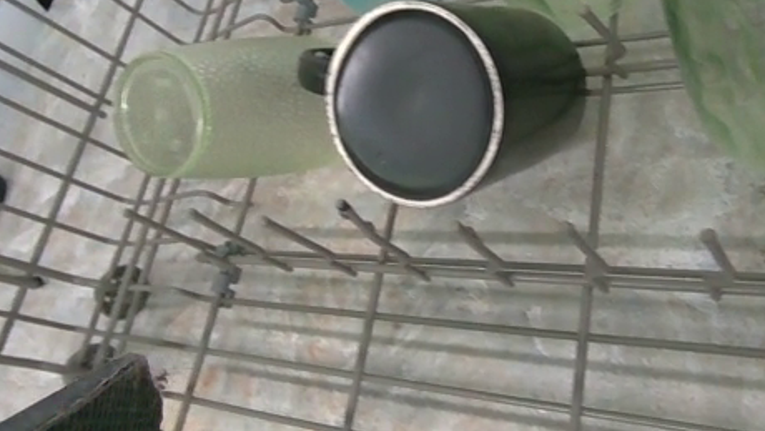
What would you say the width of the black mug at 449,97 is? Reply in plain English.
About 7 cm.
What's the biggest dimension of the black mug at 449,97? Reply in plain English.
I'd say 11 cm.
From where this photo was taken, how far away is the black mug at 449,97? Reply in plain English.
That's 24 cm.
